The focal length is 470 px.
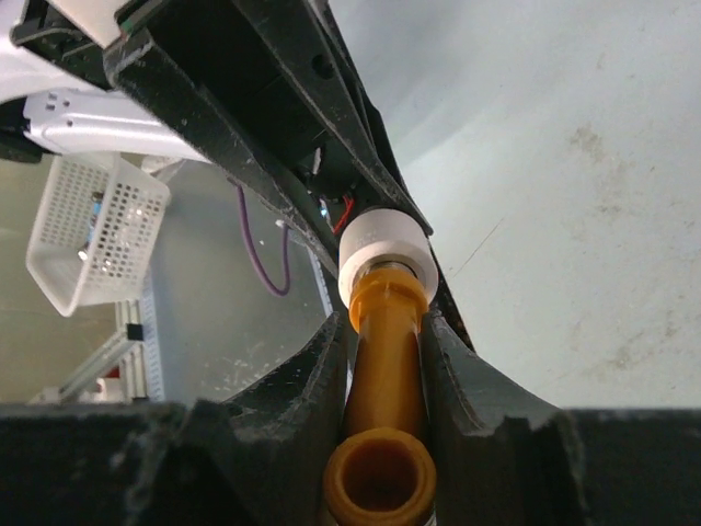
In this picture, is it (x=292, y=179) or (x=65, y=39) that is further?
(x=65, y=39)

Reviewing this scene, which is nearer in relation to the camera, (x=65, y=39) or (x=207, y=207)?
(x=65, y=39)

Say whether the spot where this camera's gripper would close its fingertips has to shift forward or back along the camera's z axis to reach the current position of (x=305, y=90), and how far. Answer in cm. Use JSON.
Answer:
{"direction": "forward", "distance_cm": 2.9}

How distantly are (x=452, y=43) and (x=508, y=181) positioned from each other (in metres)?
0.174

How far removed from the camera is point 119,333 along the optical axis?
0.790 m

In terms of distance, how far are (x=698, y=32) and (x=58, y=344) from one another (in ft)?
4.369

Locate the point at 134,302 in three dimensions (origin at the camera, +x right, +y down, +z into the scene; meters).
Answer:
(-0.364, 0.068, 0.825)

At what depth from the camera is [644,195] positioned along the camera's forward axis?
33.2cm

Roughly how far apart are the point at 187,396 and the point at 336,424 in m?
0.626

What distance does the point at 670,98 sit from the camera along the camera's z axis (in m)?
0.332

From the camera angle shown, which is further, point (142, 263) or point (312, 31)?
point (142, 263)

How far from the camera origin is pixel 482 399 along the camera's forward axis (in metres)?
0.078

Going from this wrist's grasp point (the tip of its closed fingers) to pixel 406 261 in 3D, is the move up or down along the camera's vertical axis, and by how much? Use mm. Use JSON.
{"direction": "up", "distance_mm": 19}

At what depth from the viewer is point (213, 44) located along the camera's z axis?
0.566 feet

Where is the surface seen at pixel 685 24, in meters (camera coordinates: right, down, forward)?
(0.253, -0.181, 0.334)

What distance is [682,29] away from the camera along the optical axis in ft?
1.096

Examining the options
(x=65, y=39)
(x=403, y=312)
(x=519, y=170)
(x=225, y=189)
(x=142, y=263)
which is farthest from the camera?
(x=142, y=263)

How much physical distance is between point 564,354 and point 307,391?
319 millimetres

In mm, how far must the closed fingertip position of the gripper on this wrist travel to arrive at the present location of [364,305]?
8

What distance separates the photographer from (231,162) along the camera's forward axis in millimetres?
188

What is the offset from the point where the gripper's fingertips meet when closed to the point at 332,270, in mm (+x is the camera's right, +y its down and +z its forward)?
(-18, -15, 52)

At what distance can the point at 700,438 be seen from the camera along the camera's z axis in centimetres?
3.0

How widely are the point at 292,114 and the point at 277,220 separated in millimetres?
419

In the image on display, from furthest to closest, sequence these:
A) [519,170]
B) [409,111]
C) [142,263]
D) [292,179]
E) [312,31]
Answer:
[142,263]
[409,111]
[519,170]
[292,179]
[312,31]

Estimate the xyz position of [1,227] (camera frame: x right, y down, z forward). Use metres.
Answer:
(-0.852, -0.087, 1.213)

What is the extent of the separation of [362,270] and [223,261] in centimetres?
53.1

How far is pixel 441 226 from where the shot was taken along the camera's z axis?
0.447 m
